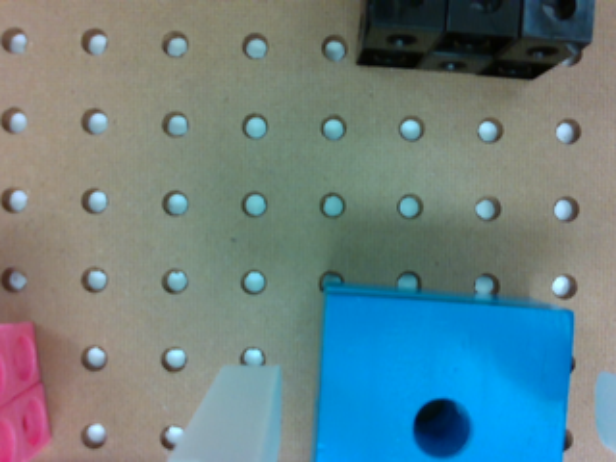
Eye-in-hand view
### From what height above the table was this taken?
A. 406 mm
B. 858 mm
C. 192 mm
C

